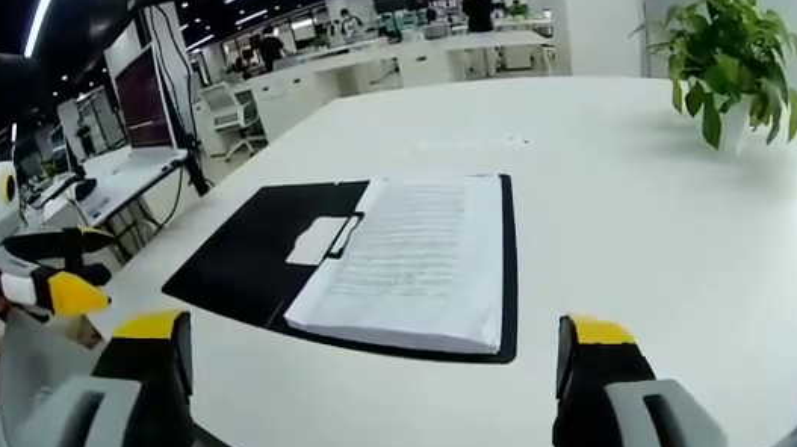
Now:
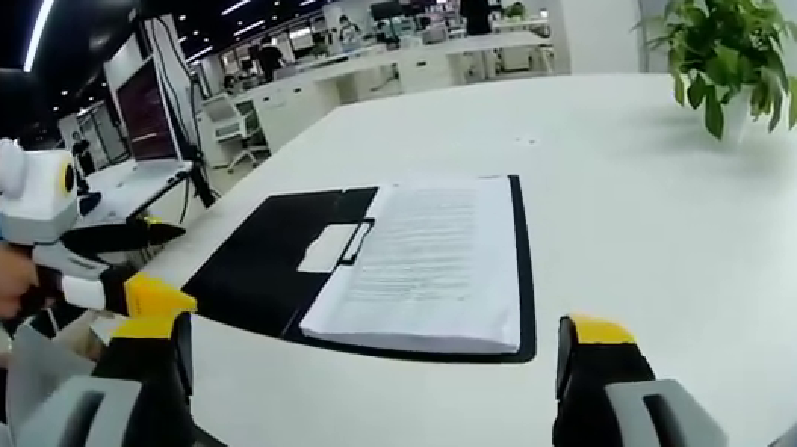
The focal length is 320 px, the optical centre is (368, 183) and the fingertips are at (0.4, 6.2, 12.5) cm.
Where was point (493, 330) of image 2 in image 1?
[475, 329]
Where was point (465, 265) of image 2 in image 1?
[450, 262]
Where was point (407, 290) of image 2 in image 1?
[391, 286]
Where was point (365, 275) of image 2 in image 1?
[350, 269]
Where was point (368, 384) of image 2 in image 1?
[354, 379]
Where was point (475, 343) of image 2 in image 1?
[456, 341]
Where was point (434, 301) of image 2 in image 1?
[418, 297]
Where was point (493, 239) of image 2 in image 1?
[480, 237]
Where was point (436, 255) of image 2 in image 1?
[422, 252]
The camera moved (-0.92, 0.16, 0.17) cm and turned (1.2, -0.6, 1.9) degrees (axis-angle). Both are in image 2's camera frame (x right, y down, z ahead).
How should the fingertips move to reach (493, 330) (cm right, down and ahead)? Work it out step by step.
Same point in image 1: (475, 329)
Lens distortion: too large to triangulate
Depth by eye ≈ 23.6 cm
Right of the camera ≈ 10.7 cm
Down from the camera ≈ 12.5 cm
From the fingertips = (right, down, depth) − fingertips = (10.7, 12.5, 23.6) − (0.4, 6.2, 12.5) = (10.3, 6.3, 11.1) cm
Would the fingertips close on that exact spot? no
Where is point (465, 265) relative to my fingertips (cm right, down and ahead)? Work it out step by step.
Same point in image 1: (450, 262)
Lens distortion: small
Corrected for the turn = (450, 262) rotated by (-1.2, 0.6, -1.9) degrees = (457, 267)
Parallax in x = 457 − 465 = -8 px, too small to triangulate
Depth by eye ≈ 32.1 cm
Right of the camera ≈ 10.3 cm
Down from the camera ≈ 8.7 cm
From the fingertips = (right, down, depth) − fingertips = (10.3, 8.7, 32.1) − (0.4, 6.2, 12.5) = (9.9, 2.5, 19.6) cm
Would the fingertips close on that exact spot? no
